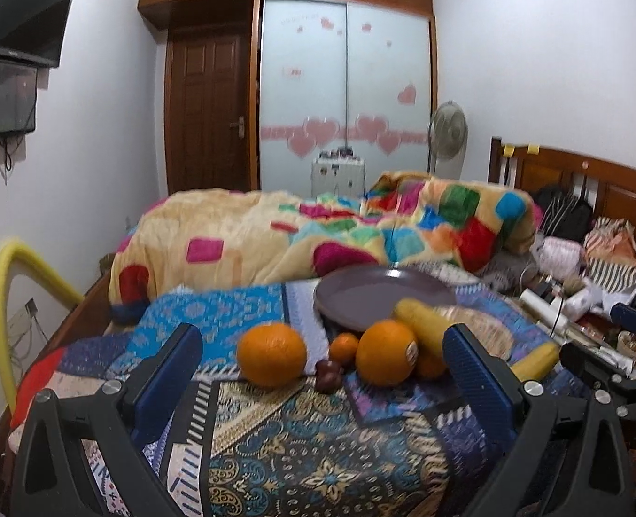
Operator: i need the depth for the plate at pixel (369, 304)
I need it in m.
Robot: Somewhere near 0.379 metres.
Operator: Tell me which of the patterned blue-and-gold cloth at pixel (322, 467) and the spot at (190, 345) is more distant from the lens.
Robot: The patterned blue-and-gold cloth at pixel (322, 467) is the farther one.
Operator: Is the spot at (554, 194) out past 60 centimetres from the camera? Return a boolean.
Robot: true
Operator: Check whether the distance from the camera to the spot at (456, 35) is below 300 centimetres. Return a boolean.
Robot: true
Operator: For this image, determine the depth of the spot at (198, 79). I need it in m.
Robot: Around 2.205 metres.
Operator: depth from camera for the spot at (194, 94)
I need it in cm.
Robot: The spot at (194, 94) sits about 225.6 centimetres away.
